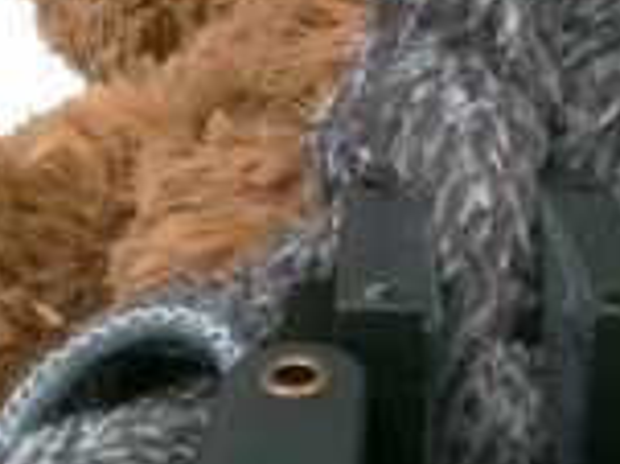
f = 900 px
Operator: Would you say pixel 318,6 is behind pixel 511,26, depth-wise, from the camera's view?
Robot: Yes.
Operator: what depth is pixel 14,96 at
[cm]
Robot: 28.8
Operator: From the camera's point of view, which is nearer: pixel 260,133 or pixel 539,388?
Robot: pixel 539,388
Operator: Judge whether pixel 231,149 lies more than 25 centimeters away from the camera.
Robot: No.
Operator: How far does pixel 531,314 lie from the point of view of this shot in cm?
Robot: 8.9
